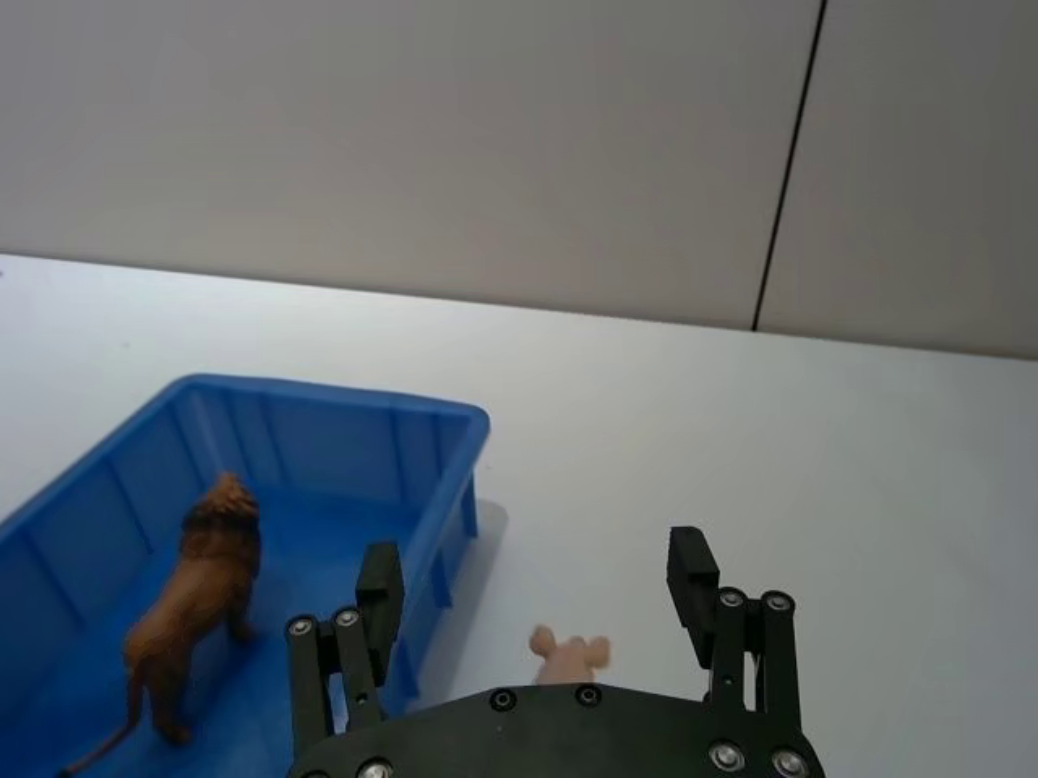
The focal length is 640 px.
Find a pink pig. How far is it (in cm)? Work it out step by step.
Pixel: (571, 663)
Opposite edges: (539, 654), (609, 654)
Size in the image = 609 - 539 = 70 px
Actual size ≈ 2.7 cm
Distance from the camera = focal length · actual size / size in the image = 640 · 2.7 / 70 = 24.7 cm
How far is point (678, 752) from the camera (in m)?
0.100
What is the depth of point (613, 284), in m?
0.551
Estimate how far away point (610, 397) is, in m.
0.458
